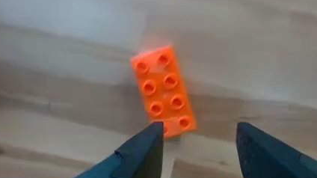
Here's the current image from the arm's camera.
### Is the arm lined up on the red-orange two-by-four studded brick at x=163, y=90, give or take 0.05 m?
Yes

### How far is the red-orange two-by-four studded brick at x=163, y=90 beyond where the jaws currently end, along the gripper axis?
0.066 m

